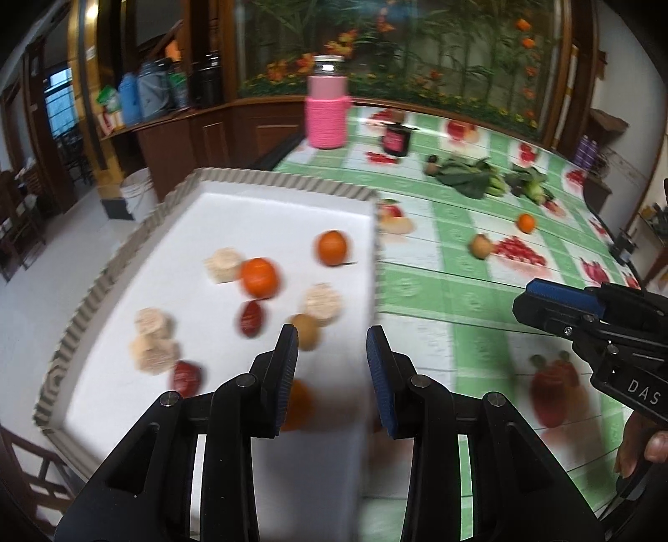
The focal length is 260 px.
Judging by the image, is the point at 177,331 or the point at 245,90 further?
the point at 245,90

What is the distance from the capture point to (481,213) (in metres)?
0.322

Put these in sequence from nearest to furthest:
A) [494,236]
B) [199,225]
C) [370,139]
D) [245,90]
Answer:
[199,225] < [494,236] < [370,139] < [245,90]

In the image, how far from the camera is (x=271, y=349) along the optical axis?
17.1 centimetres

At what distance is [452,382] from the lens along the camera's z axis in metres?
0.160

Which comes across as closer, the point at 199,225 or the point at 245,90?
the point at 199,225

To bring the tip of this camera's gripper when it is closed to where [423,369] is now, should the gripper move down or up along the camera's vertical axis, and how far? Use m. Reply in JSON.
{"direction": "down", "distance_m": 0.035}

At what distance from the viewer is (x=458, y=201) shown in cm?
33.8

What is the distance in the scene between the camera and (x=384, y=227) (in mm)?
285

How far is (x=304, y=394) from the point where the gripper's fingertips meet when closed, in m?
0.037

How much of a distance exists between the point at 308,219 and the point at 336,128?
256 mm

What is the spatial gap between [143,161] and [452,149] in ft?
6.494

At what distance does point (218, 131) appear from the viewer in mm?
1144

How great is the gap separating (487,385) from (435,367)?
0.047m

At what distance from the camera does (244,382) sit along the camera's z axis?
0.076 metres

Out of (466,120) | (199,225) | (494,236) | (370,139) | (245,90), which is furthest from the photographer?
(245,90)

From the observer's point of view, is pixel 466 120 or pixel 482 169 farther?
pixel 466 120

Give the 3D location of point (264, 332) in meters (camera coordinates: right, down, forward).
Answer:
(-0.048, 0.044, 0.179)

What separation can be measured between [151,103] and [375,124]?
125.2cm

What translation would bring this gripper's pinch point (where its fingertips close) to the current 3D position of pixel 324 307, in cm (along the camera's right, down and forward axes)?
(-0.4, -1.0, 4.9)

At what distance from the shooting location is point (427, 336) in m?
0.188

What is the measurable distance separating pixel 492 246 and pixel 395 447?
227 mm

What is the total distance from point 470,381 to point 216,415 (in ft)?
0.569

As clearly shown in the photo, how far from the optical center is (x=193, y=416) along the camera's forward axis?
0.065 meters

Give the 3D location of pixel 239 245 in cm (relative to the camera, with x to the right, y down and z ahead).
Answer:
(-8.9, -2.6, 23.8)

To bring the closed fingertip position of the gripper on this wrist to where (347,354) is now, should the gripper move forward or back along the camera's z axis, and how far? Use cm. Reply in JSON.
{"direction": "forward", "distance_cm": 4.3}

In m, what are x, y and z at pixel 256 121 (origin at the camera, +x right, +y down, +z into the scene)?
(-0.391, -0.795, 1.145)
